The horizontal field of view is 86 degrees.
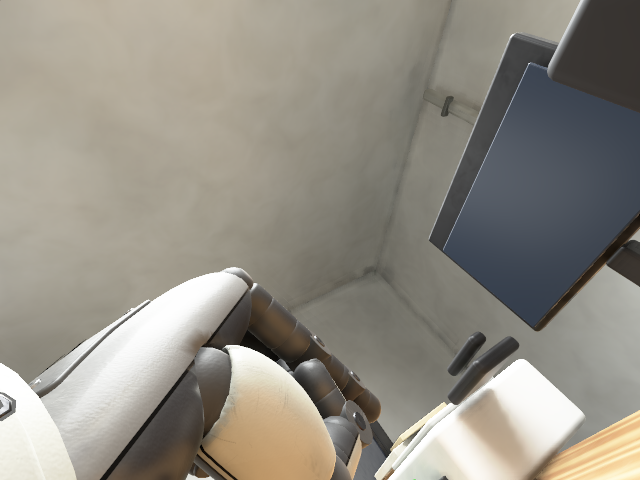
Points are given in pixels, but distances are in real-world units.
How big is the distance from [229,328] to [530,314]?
2.831ft

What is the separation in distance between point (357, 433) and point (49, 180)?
93.36 inches

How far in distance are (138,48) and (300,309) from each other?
10.211 feet

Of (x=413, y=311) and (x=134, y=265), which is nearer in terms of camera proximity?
(x=134, y=265)

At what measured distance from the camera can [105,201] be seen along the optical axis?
2.141 metres

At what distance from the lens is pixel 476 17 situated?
2515 millimetres

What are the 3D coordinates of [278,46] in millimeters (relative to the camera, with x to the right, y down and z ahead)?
(-255, -1191, 2128)

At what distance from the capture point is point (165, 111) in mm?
2006

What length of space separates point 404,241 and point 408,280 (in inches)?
20.26

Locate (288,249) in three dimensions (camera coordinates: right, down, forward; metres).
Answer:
(-0.312, 0.094, 3.429)

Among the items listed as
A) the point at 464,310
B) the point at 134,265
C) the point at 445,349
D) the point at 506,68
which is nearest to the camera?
the point at 506,68

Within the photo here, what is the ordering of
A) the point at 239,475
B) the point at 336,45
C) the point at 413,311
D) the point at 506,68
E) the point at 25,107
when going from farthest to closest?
1. the point at 413,311
2. the point at 336,45
3. the point at 25,107
4. the point at 506,68
5. the point at 239,475

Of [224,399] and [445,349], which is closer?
[224,399]

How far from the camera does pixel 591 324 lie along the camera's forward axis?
253.3cm

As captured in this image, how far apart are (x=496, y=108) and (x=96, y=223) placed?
7.633 feet

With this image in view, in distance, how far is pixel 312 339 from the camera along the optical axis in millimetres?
126

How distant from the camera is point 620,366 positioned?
2.458m

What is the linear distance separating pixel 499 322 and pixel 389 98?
2.273 metres

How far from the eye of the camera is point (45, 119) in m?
1.723

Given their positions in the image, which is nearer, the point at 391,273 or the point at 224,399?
the point at 224,399

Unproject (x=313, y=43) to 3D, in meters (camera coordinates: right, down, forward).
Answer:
(-0.042, -1.273, 2.239)

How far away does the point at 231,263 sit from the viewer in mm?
3107

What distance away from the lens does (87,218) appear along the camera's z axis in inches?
84.49
